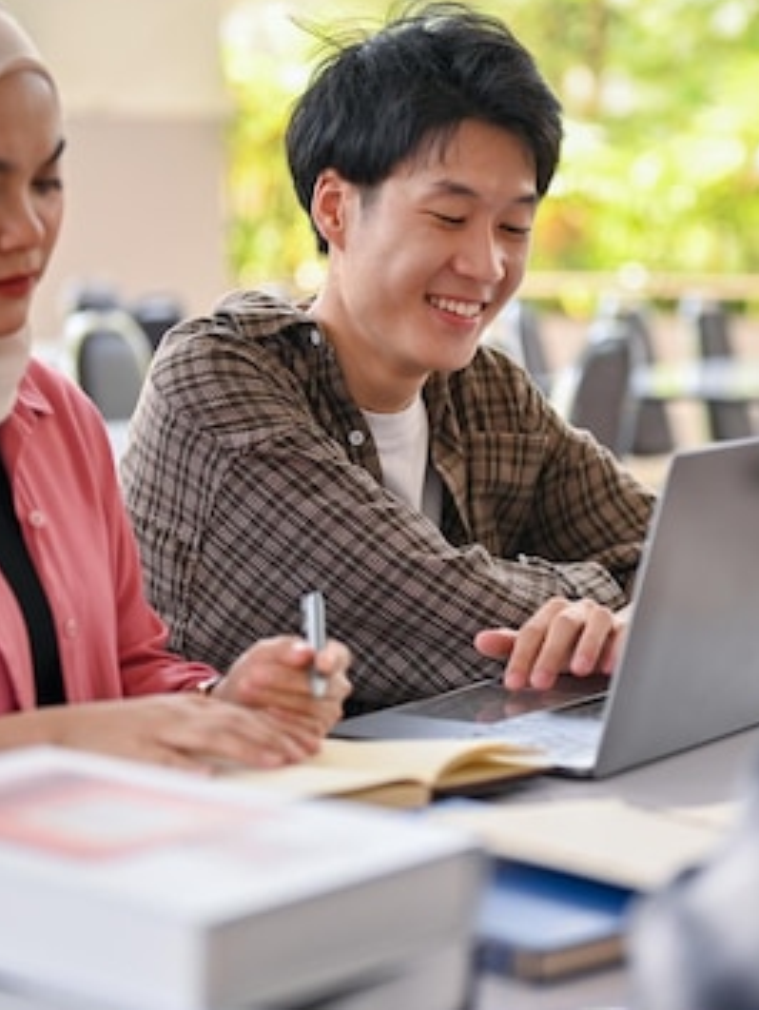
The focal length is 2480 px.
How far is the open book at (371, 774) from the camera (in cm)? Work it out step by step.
Edges: (235, 774), (537, 772)
True size ≈ 19.4 cm
Apparent size = sqrt((537 - 235)^2 + (774 - 772)^2) = 302 px
Depth = focal length * true size / apparent size = 2480 * 19.4 / 302 = 159.3 cm
